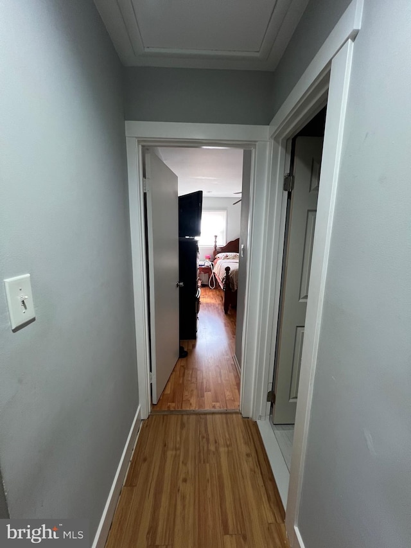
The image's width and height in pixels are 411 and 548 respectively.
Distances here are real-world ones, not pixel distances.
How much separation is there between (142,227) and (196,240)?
129 cm

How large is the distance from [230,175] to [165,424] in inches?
145

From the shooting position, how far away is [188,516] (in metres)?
1.19

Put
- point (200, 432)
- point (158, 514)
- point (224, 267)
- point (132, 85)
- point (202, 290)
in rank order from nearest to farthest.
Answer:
point (158, 514) → point (132, 85) → point (200, 432) → point (224, 267) → point (202, 290)

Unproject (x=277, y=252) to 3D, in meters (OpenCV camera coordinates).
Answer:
(0.48, -0.15, 1.54)

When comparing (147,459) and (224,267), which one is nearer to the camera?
(147,459)

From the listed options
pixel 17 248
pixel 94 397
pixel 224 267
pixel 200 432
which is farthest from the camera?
pixel 224 267

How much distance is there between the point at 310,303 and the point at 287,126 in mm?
951

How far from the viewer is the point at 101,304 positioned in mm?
1075

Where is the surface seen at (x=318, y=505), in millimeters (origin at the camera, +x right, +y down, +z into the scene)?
(427, 875, 876)

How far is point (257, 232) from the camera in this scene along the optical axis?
5.15 feet

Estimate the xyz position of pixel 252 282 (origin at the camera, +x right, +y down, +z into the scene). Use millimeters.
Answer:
(332, 63, 1628)

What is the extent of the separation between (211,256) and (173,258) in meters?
4.55

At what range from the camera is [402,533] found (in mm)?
527

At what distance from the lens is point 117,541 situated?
1083 millimetres

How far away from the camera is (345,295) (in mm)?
731

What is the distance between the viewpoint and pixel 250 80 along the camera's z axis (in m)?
1.42

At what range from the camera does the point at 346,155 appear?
0.73 meters

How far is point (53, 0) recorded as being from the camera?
72 cm

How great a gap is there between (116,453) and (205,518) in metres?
0.56

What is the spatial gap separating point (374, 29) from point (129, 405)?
1.98 meters

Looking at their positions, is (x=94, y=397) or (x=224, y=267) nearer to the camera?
(x=94, y=397)

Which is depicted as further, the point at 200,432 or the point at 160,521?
the point at 200,432
